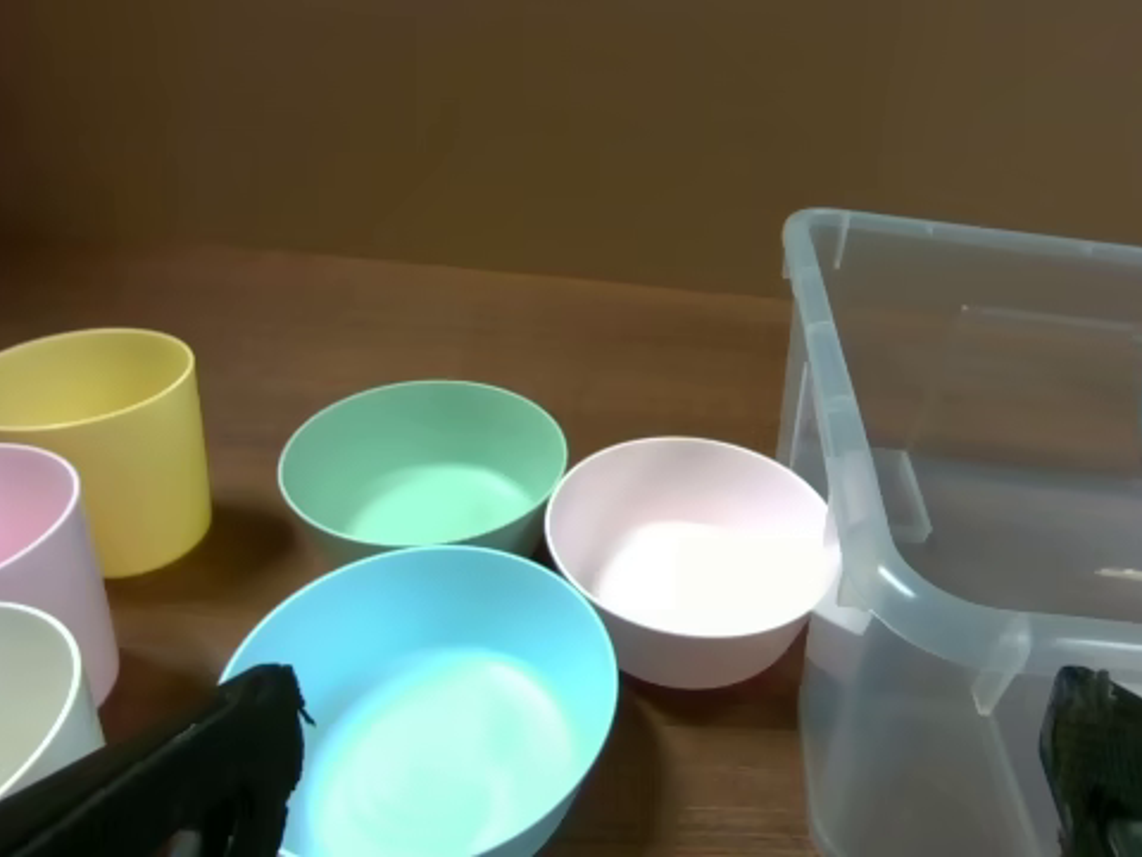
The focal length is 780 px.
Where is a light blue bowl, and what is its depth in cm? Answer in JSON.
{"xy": [446, 646], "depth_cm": 29.5}
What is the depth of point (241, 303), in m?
0.531
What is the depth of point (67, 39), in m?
0.528
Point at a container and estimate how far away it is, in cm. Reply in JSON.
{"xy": [974, 332], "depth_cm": 39.3}
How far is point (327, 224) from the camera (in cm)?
59.7
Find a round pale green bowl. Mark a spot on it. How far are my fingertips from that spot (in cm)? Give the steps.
Where the fingertips would meet: at (670, 703), depth ≈ 9.5 cm
Round pale green bowl: at (424, 465), depth ≈ 39.9 cm
Ahead = object depth - fingertip depth = 39.9 - 9.5 = 30.4 cm
Right of the fingertips ≈ -13.0 cm
Down from the fingertips ≈ -1.6 cm
Distance = sqrt(ahead^2 + right^2 + down^2) = sqrt(30.4^2 + (-13.0)^2 + (-1.6)^2) = 33.1 cm
